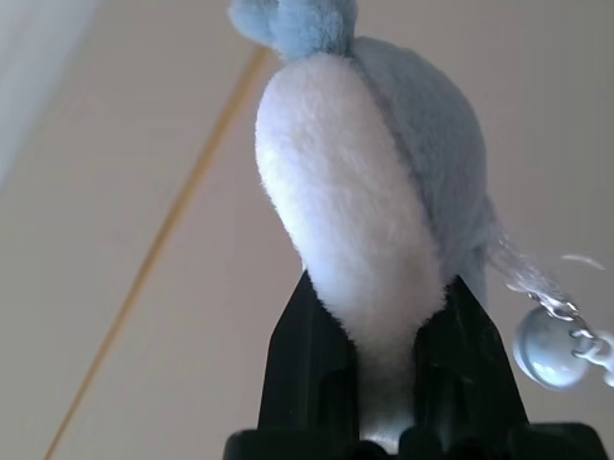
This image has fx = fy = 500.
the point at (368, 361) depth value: 9.1 centimetres
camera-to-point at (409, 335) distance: 9.0 centimetres
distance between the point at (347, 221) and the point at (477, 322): 3.0 centimetres
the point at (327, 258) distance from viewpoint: 8.8 centimetres
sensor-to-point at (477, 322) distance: 8.7 centimetres
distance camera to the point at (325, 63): 9.1 centimetres
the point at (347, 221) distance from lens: 8.5 centimetres
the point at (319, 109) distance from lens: 8.8 centimetres
